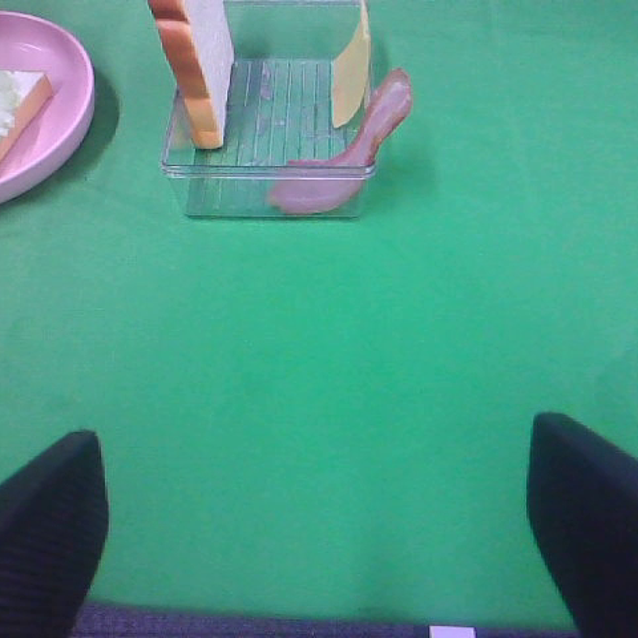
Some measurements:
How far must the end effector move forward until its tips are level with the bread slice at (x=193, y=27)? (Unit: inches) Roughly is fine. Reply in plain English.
The approach depth from the fingertips to the bread slice at (x=193, y=27) is about 13 in.

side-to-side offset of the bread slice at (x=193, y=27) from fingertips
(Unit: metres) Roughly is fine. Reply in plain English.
Measured sideways from the fingers, the position of the bread slice at (x=193, y=27) is 0.06 m to the left.

